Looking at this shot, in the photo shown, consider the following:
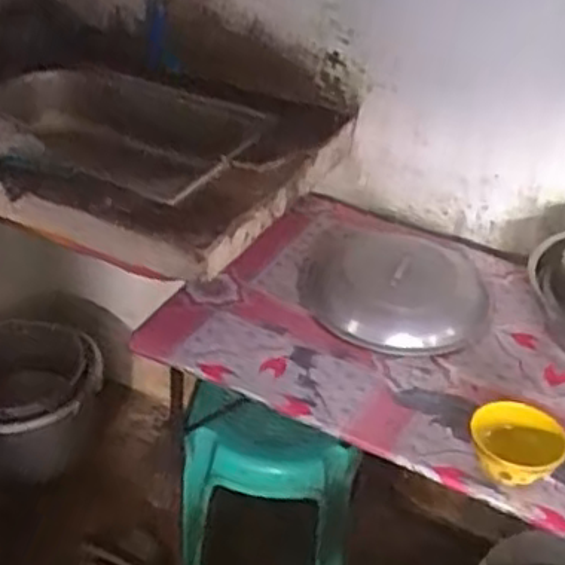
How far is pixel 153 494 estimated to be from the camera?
1.867 meters

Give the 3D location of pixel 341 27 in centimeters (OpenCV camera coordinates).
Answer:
(9.0, -39.2, 133.4)

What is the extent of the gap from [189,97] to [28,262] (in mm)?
666

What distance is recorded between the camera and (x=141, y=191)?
124.3cm

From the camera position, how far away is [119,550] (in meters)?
1.746

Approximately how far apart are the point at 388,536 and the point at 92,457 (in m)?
0.744

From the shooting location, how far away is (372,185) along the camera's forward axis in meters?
1.528

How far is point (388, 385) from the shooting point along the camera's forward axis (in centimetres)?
118.2

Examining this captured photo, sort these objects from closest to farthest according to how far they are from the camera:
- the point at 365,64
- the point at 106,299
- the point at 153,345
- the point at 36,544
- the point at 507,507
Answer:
the point at 507,507 < the point at 153,345 < the point at 365,64 < the point at 36,544 < the point at 106,299

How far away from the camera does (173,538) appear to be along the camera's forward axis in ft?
5.886

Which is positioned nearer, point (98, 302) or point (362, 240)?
point (362, 240)

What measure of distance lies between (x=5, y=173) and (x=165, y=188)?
0.772ft

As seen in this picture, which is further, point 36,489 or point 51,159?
point 36,489

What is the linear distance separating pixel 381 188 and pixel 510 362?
422 millimetres

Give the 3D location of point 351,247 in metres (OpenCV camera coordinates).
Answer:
(0.115, -0.058, 1.429)

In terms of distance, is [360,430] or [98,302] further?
[98,302]

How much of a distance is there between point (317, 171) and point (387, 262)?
0.186 m

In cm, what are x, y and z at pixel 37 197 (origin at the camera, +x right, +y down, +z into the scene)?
(-35.1, -12.3, 120.3)

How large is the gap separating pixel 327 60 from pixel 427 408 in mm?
603

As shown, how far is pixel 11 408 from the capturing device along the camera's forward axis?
174.6 cm

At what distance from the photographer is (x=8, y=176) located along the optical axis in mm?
1221

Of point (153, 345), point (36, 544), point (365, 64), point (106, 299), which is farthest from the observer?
point (106, 299)

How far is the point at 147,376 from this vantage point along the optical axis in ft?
6.753
